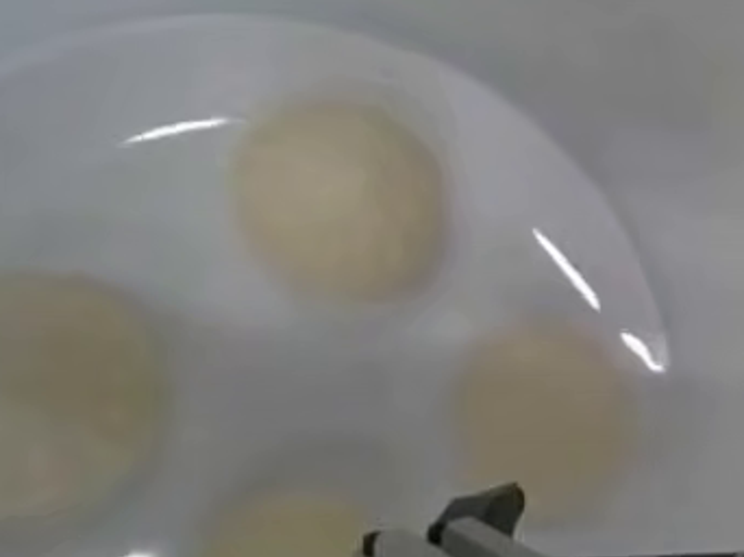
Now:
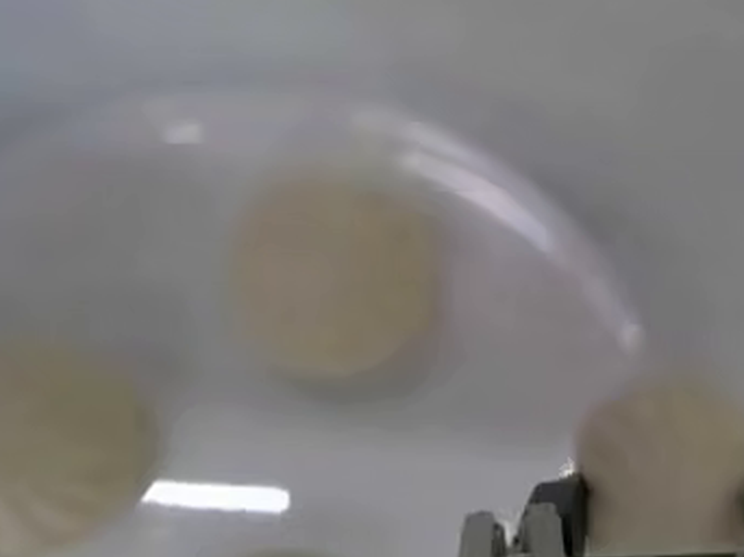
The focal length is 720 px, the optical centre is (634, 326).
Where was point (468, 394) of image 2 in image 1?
[463, 323]
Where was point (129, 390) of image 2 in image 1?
[130, 328]
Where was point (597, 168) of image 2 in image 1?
[552, 120]
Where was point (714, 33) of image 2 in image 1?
[636, 7]
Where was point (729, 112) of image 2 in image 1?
[655, 75]
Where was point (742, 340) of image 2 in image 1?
[686, 271]
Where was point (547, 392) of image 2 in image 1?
[532, 318]
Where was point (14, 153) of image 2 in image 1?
out of view
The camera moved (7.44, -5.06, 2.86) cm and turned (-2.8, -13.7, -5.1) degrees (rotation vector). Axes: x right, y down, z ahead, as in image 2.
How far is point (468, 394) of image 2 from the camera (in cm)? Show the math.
Same point in image 1: (463, 323)
Lens distortion: small
With the camera's turn undone = (463, 323) rotated by (2.8, 13.7, 5.1) degrees = (640, 281)
Shift in x = 640 - 468 = 172 px
Pixels from centre = 640 - 634 = 6 px
Depth = (focal length * move right - pixels from centre * move ahead) / shift = (720 * 7.44 - 6 * 2.86) / 172 = (5356.8 - 17.16) / 172 = 5339.64 / 172 = 31.0 cm
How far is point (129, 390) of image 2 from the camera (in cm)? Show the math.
Same point in image 1: (130, 328)
Lens distortion: small
With the camera's turn undone = (130, 328) rotated by (2.8, 13.7, 5.1) degrees = (355, 262)
Shift in x = 355 - 129 = 226 px
Pixels from centre = 355 - 634 = -279 px
Depth = (focal length * move right - pixels from centre * move ahead) / shift = (720 * 7.44 - (-279) * 2.86) / 226 = (5356.8 - (-797.94)) / 226 = 6154.74 / 226 = 27.2 cm
